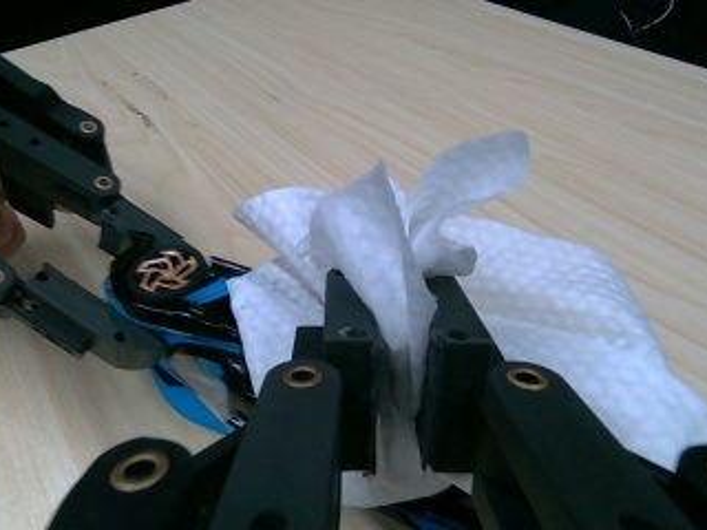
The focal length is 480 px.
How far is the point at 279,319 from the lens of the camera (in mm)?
100

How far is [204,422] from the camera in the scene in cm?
16.4

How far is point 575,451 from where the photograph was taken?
0.053m

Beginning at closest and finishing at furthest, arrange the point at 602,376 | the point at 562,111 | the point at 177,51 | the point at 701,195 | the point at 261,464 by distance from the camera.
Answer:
the point at 261,464, the point at 602,376, the point at 701,195, the point at 562,111, the point at 177,51

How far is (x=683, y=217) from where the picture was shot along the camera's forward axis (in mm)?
245

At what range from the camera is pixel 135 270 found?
14.0 cm

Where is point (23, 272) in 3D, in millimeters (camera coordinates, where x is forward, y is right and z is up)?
(223, -158, -4)

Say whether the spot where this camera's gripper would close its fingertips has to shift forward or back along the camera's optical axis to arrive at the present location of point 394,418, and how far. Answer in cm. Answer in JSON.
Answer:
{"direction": "back", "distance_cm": 2.6}

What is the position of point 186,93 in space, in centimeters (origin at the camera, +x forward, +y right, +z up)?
(34.1, -12.1, 12.4)

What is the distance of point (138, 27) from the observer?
434 mm

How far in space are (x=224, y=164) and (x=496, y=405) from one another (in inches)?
9.81

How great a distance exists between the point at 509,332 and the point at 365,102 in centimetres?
26.0

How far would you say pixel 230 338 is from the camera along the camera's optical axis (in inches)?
5.61

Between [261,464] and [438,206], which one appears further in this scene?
[438,206]

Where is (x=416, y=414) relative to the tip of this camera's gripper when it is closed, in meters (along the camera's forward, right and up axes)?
(-0.029, 0.006, -0.019)

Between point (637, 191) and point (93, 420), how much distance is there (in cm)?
27.9

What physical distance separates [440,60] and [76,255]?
0.957 ft

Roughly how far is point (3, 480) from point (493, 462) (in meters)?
0.171

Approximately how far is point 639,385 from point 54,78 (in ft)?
1.408

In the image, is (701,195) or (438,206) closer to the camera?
(438,206)

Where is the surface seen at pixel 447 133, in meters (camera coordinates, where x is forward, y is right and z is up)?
(0.301, 0.058, 0.082)

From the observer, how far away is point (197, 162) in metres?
0.282

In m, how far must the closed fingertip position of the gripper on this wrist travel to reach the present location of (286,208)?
0.030

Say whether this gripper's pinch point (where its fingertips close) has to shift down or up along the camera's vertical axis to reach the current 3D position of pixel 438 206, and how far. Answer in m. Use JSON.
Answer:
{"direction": "up", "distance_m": 0.018}

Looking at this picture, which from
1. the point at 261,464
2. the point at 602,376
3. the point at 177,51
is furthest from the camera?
the point at 177,51

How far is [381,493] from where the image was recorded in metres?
0.091

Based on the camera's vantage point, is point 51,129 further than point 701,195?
No
